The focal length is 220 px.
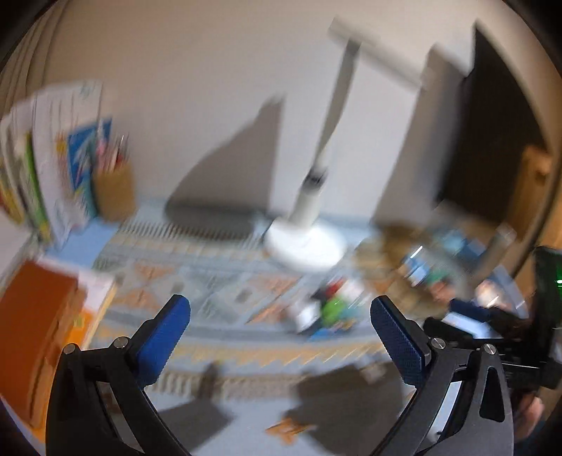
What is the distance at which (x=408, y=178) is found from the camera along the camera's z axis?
1.563ft

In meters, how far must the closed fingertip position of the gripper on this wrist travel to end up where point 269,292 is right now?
0.196

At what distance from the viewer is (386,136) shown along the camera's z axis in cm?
41.3

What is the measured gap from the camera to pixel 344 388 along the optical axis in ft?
0.673

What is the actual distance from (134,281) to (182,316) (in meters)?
0.240

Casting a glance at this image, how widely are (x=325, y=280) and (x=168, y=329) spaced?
31.7cm

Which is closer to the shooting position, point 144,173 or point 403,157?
point 144,173

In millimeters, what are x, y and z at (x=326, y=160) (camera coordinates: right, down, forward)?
(88, -134, 372)

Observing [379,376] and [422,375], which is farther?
[379,376]

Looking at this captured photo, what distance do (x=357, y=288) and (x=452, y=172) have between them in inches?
13.95

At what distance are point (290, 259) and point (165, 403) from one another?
0.963 ft

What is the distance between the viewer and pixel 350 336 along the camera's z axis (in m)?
0.275

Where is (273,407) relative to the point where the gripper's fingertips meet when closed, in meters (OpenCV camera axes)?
(-0.006, 0.151, 0.046)

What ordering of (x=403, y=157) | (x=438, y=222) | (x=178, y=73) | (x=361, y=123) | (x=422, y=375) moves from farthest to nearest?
(x=438, y=222)
(x=403, y=157)
(x=361, y=123)
(x=178, y=73)
(x=422, y=375)

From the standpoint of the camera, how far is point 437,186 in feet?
1.617

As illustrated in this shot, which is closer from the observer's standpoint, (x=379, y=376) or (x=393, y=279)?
(x=379, y=376)

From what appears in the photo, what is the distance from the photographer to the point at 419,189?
49.5 cm

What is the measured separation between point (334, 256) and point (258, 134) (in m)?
0.283

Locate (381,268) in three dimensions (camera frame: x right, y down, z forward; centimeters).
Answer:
(22.6, 7.5, 43.0)

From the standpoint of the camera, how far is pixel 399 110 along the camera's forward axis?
37.6 cm

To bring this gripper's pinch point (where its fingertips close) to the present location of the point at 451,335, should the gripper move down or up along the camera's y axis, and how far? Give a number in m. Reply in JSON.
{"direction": "down", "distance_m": 0.046}

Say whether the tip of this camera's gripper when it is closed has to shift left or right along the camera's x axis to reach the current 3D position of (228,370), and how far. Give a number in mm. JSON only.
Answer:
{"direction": "left", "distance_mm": 57}

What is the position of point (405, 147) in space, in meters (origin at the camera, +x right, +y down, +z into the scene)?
(0.309, -0.210, 0.428)

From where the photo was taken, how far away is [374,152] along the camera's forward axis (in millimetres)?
435

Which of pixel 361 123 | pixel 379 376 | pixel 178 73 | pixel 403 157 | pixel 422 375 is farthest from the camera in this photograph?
pixel 403 157

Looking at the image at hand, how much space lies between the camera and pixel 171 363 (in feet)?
0.624

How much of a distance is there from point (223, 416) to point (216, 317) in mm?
132
